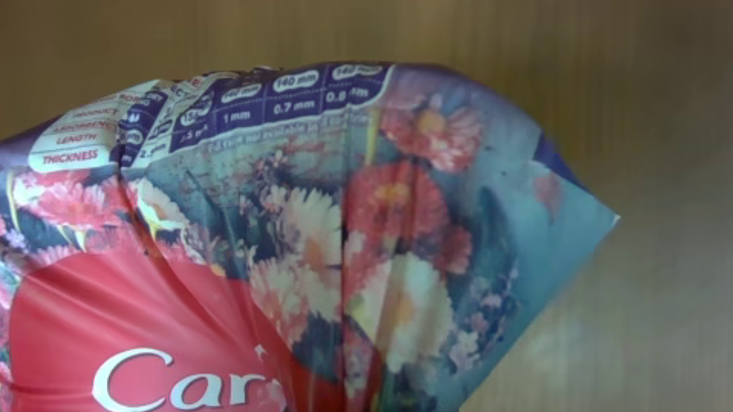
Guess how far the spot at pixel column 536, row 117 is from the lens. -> 0.228 m
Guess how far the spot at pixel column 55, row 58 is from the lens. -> 0.303 m
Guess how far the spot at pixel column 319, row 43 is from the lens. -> 0.254 m
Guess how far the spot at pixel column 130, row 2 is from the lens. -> 0.283 m
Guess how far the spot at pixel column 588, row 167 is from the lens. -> 0.224 m
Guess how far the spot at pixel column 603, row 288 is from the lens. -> 0.228 m
